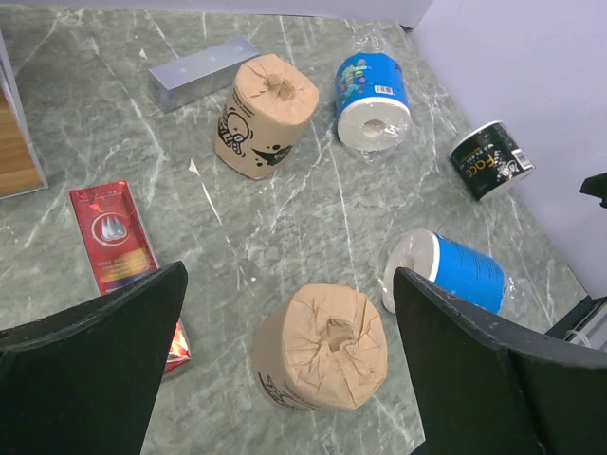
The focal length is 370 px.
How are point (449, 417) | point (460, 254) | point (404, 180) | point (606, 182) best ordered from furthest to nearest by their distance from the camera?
1. point (404, 180)
2. point (460, 254)
3. point (606, 182)
4. point (449, 417)

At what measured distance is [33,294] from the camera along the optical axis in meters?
0.343

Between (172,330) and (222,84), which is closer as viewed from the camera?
(172,330)

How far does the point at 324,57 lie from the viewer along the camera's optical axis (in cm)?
68.1

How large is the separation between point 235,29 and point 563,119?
24.20 inches

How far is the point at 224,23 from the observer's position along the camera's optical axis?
61.4cm

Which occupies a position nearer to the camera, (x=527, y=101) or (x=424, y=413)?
(x=424, y=413)

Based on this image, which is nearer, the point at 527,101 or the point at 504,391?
the point at 504,391

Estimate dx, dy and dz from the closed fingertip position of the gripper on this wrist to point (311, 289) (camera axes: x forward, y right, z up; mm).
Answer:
(184, 14, -36)

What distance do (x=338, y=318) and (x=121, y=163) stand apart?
30.9 centimetres

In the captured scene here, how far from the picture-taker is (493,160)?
0.611 m

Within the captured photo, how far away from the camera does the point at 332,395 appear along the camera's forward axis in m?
0.295

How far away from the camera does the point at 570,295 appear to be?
0.660 meters

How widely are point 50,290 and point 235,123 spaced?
0.256 metres

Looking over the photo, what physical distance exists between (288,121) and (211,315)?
8.99 inches

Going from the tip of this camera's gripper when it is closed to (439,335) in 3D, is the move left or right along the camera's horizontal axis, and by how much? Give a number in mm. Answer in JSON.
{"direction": "right", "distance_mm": 42}

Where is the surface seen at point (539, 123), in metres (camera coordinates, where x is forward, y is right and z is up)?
(0.716, 0.462, 0.207)

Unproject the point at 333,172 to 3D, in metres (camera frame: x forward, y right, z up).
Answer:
(0.562, 0.047, 0.087)

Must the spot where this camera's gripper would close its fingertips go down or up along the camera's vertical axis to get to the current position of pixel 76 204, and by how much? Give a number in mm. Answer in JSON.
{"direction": "up", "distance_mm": 42}

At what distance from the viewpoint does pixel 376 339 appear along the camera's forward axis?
0.329m

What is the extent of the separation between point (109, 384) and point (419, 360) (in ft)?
0.290

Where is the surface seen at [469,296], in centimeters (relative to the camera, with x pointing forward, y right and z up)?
(42.4, 19.2, -7.6)

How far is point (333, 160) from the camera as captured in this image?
22.54 inches

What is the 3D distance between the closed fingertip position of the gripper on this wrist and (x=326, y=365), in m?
0.181

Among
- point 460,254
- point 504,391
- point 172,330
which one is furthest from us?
point 460,254

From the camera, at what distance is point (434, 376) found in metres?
0.102

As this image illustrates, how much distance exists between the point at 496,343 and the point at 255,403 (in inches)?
13.84
